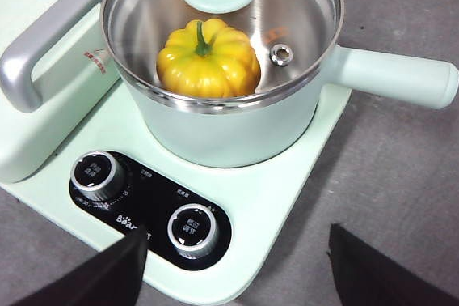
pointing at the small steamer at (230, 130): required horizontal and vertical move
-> 0.004 m to the left, 0.000 m up
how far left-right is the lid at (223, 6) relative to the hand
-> 0.008 m to the left
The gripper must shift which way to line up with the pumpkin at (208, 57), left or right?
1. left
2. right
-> 1. left
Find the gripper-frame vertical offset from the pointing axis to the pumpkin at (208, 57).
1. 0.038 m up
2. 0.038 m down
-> 1. 0.038 m up
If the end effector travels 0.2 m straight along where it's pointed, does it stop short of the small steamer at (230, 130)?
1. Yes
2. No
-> 2. No
